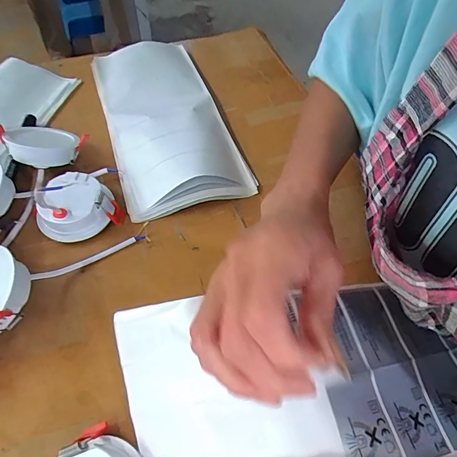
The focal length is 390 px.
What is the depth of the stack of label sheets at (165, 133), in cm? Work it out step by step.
Opposite edges: (148, 41), (189, 207)
Real size ≈ 20.2 cm
Size in the image = sqrt((189 - 148)^2 + (207 - 41)^2) = 171 px
Depth = focal length * real size / size in the image = 390 * 20.2 / 171 = 46.1 cm
